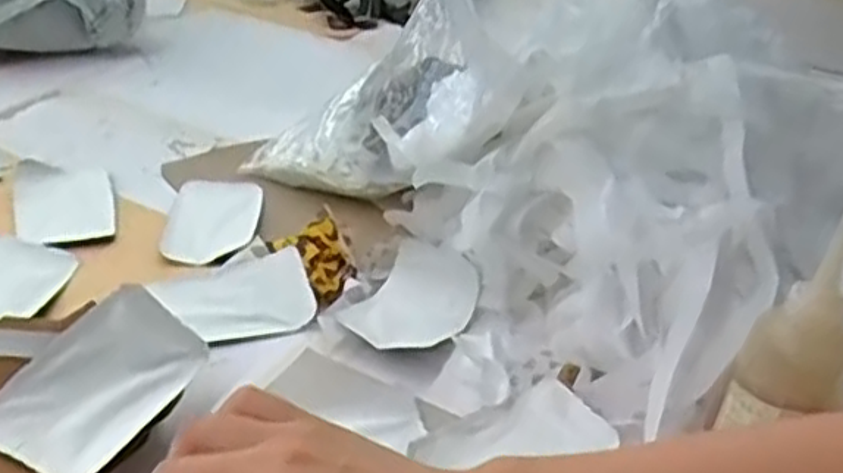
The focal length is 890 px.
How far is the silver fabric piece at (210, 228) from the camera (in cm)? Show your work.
Edges: (166, 222), (259, 222)
Real size ≈ 7.2 cm
Size in the image = 259 - 166 = 93 px
Depth = focal length · real size / size in the image = 890 · 7.2 / 93 = 68.9 cm
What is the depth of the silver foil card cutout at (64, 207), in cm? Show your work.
Edges: (12, 202), (115, 202)
Real size ≈ 7.9 cm
Size in the image = 115 - 12 = 103 px
Depth = focal length · real size / size in the image = 890 · 7.9 / 103 = 68.3 cm
